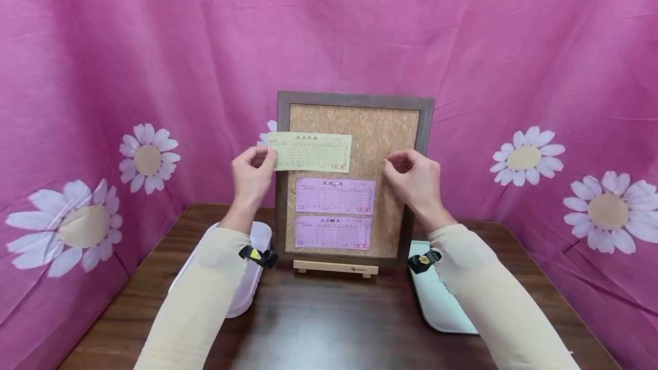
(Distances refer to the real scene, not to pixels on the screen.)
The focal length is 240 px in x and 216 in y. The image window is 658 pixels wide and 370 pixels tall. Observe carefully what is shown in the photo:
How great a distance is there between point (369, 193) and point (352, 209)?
5.2 centimetres

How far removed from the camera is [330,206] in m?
0.509

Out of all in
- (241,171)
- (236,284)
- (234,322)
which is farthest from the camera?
(234,322)

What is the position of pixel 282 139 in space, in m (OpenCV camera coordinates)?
(-0.080, -0.096, 0.451)

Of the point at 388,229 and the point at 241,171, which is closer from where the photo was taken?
the point at 241,171

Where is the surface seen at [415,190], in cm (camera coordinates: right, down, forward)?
(14.7, 1.0, 38.0)

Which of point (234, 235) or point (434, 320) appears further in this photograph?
point (434, 320)

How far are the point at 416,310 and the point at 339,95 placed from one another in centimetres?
51.9

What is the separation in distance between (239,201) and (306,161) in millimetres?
162

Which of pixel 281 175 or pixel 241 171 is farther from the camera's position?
pixel 281 175

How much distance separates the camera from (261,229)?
616 millimetres

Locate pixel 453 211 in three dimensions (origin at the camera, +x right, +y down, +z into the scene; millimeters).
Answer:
(407, 90, 744)

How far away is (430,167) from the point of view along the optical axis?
14.74 inches

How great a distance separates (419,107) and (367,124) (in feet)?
0.334

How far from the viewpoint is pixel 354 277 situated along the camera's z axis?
56.6cm

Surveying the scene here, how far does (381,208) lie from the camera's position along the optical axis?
0.509 meters

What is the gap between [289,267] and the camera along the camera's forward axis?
582 millimetres

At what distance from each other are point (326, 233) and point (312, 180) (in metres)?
0.137

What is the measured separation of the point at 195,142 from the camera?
62.3cm

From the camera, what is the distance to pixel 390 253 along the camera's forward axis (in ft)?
1.750

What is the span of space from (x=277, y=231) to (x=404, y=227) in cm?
27.9

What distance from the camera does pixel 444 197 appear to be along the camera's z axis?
711 millimetres

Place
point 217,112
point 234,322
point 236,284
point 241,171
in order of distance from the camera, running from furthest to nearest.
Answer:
point 217,112 → point 234,322 → point 241,171 → point 236,284
